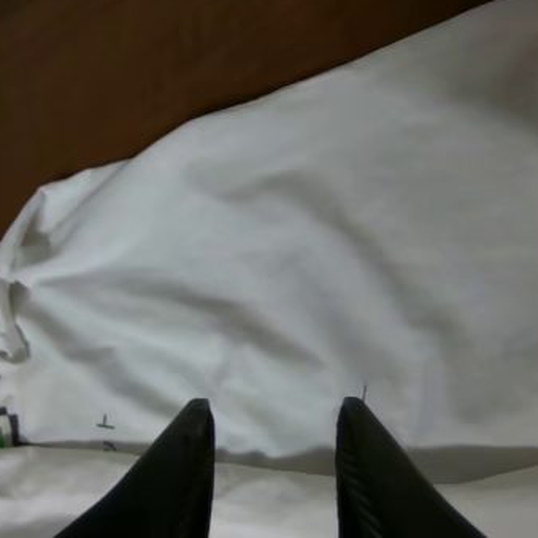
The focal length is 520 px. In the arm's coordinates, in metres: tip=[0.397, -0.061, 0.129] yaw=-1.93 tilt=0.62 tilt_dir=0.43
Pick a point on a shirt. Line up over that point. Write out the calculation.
Shirt: pixel (410, 238)
Spot straight below the gripper: (425, 331)
Offset right in the image: about -0.007 m
Offset up in the image: about 0.038 m
Image right, in the arm's axes = (cos(yaw), sin(yaw)) = (cos(-1.93), sin(-1.93)) = (-0.352, -0.936)
Image up, in the arm's axes = (-sin(yaw), cos(yaw)) = (0.936, -0.352)
Move = offset right * image right + offset up * image up = -0.007 * (-0.352, -0.936) + 0.038 * (0.936, -0.352) = (0.038, -0.007) m
Goal = tip + move = (0.397, -0.061) + (0.038, -0.007) = (0.435, -0.068) m
Length of the move = sqrt(0.038^2 + (-0.007)^2) = 0.039 m
Already lined up (within 0.02 m)? 0.039 >= 0.02, so no
